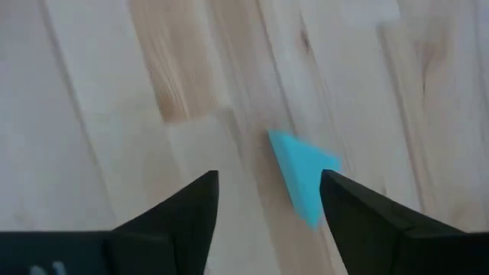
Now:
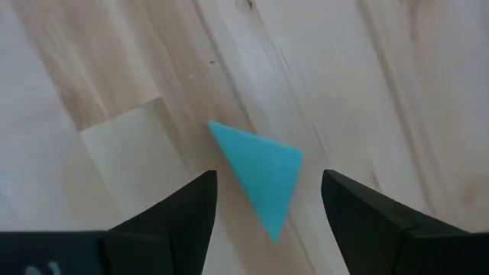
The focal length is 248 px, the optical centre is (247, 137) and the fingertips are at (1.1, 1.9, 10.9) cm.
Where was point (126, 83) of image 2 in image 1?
[207, 94]
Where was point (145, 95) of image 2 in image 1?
[220, 105]
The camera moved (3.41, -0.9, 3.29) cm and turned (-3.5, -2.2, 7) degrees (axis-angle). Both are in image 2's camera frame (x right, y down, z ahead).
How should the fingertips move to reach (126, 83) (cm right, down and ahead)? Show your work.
Match in image 1: (207, 94)
Lens distortion: small
Without the rotation = (207, 94) rotated by (3.5, 2.2, -7) degrees = (210, 83)
Shift in x = 210 - 126 = 84 px
Pixels from centre = 210 - 247 = -37 px
Depth = (focal length * move right - pixels from centre * move ahead) / shift = (248 * 3.41 - (-37) * 3.29) / 84 = (845.68 - (-121.73)) / 84 = 967.41 / 84 = 11.5 cm
Right of the camera = (x - centre x) * depth / focal length = (126 - 247) * 11.5 / 248 = -5.6 cm
Down from the camera = (y - centre y) * depth / focal length = (83 - 137) * 11.5 / 248 = -2.5 cm
Offset = (right, down, depth) - fingertips = (-5.6, -2.5, 11.5) - (1.1, 1.9, 10.9) = (-6.7, -4.4, 0.6) cm
Is that point where the fingertips would close? no
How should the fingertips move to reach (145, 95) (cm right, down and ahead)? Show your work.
Match in image 1: (220, 105)
Lens distortion: small
Without the rotation = (220, 105) rotated by (3.5, 2.2, -7) degrees = (225, 93)
Shift in x = 225 - 145 = 80 px
Pixels from centre = 225 - 247 = -22 px
Depth = (focal length * move right - pixels from centre * move ahead) / shift = (248 * 3.41 - (-22) * 3.29) / 80 = (845.68 - (-72.38)) / 80 = 918.06 / 80 = 11.5 cm
Right of the camera = (x - centre x) * depth / focal length = (145 - 247) * 11.5 / 248 = -4.7 cm
Down from the camera = (y - centre y) * depth / focal length = (95 - 137) * 11.5 / 248 = -1.9 cm
Offset = (right, down, depth) - fingertips = (-4.7, -1.9, 11.5) - (1.1, 1.9, 10.9) = (-5.8, -3.8, 0.6) cm
Is that point where the fingertips would close? no
